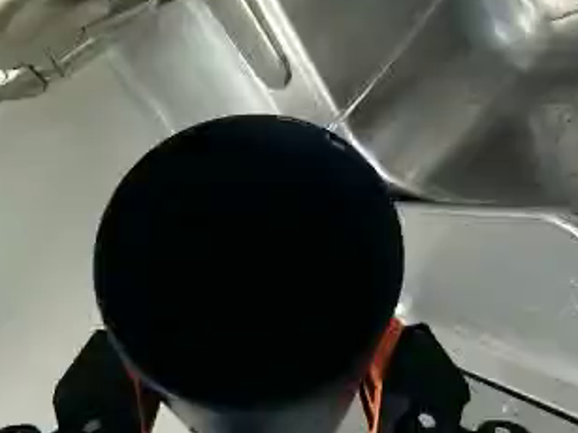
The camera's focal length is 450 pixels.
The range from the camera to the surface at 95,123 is 44.3 cm.
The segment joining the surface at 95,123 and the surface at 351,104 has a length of 25.1 cm.
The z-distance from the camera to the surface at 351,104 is 40.6 cm.
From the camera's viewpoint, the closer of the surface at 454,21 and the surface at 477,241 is the surface at 477,241.
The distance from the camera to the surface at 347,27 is 39.4 cm.
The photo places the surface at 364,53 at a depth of 40.5 cm.
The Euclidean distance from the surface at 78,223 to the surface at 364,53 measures 31.7 cm.
